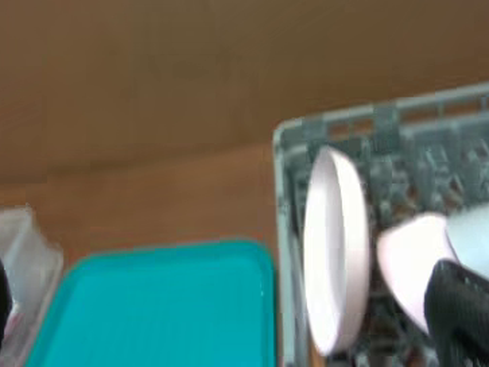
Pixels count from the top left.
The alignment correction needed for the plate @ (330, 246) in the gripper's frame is 11 cm right and 23 cm down.
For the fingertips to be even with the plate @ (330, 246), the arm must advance 28 cm.
